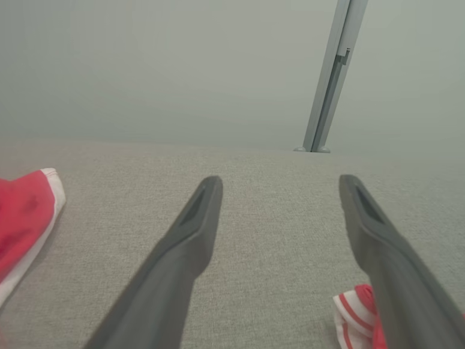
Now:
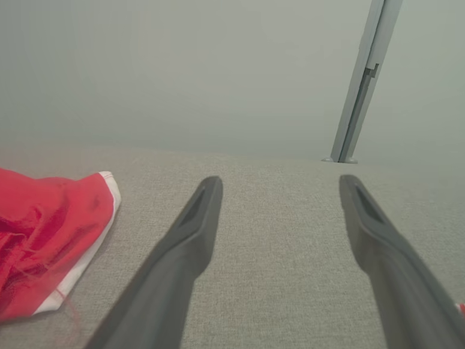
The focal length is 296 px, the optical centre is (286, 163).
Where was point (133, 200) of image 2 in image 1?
[80, 200]
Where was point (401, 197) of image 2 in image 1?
[373, 187]
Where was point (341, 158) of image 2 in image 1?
[313, 148]
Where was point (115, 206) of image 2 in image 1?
[57, 208]
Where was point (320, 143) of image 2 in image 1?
[292, 133]
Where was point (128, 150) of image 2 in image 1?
[78, 144]
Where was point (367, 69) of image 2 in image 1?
[338, 56]
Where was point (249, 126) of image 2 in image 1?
[217, 116]
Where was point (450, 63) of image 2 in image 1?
[420, 50]
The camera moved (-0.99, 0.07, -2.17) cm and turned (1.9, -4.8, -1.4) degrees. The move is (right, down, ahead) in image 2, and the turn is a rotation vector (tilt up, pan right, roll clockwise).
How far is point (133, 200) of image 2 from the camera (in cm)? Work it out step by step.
Match in image 1: (80, 200)
Lens distortion: too large to triangulate
Depth by eye ≈ 30.4 cm
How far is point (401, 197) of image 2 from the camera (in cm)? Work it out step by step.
Match in image 1: (373, 187)
Lens distortion: small
Without the rotation = (373, 187) rotated by (-1.9, 4.8, 1.4) degrees = (400, 200)
Parallax in y = 200 − 197 = 3 px, too small to triangulate
Depth by eye ≈ 40.2 cm
